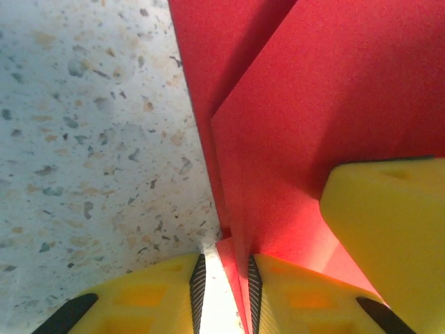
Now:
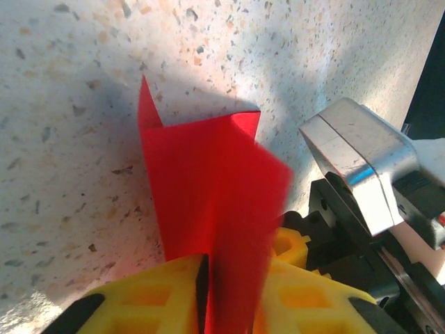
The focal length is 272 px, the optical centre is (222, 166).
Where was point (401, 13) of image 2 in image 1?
out of view
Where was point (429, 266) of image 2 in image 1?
out of view
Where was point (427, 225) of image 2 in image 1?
moved
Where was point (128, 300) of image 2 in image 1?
on the gripper
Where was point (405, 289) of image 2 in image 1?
out of view
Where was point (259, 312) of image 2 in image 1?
on the gripper
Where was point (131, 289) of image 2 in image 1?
on the gripper
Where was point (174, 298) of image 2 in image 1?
on the gripper
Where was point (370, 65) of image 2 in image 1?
out of view
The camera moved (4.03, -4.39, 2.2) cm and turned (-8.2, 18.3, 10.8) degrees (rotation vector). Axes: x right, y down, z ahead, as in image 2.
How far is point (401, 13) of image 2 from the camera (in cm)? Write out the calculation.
Match in image 1: out of view, so can't triangulate
Estimated depth: about 24.3 cm
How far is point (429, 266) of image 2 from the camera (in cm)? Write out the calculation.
Match in image 1: out of view, so can't triangulate
Estimated depth: about 12.3 cm
